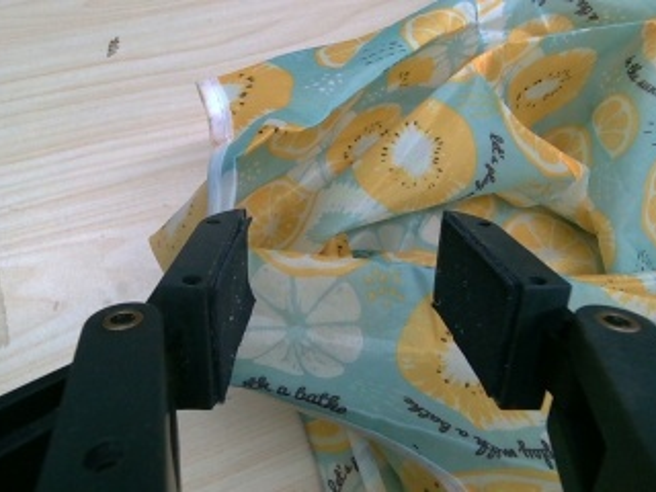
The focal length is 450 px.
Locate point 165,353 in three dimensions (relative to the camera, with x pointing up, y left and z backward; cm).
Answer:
(-1.6, 2.4, -6.6)

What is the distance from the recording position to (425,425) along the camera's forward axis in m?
0.11

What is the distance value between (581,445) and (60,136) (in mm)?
245

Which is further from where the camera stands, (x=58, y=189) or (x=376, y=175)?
(x=58, y=189)

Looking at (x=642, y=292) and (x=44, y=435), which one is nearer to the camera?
(x=44, y=435)

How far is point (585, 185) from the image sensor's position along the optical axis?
19.4 centimetres

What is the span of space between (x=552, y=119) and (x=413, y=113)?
3.38 inches

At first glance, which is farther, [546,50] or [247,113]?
[546,50]

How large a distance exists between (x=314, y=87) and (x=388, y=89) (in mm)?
26

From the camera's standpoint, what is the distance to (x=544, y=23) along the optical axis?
0.18m

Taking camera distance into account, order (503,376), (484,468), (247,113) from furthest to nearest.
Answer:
1. (247,113)
2. (484,468)
3. (503,376)

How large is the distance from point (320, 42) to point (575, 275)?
0.632 ft

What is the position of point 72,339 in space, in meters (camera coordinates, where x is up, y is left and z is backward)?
(-0.039, 0.106, -0.180)

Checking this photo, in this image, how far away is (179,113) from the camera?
23.5 cm

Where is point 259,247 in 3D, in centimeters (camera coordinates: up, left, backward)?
(0.0, 2.3, -14.7)

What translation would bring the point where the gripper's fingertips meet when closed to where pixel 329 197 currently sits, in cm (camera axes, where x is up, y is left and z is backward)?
(1.2, 0.1, -5.0)

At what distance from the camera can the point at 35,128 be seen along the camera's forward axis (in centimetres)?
21.9

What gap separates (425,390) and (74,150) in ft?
0.66

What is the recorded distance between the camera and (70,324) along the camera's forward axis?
0.18 metres

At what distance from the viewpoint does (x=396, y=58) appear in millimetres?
150

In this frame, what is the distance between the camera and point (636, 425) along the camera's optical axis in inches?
2.09

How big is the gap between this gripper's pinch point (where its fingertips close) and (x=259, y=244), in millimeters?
47

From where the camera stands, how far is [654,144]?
0.19m

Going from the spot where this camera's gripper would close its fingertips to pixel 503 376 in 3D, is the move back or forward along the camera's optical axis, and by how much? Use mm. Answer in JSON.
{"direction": "back", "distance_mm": 24}

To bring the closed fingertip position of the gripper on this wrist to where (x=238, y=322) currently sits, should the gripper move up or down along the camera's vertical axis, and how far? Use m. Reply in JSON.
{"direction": "down", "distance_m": 0.021}

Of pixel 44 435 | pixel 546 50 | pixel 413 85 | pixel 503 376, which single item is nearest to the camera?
pixel 44 435

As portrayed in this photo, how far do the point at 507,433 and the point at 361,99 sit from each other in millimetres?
108
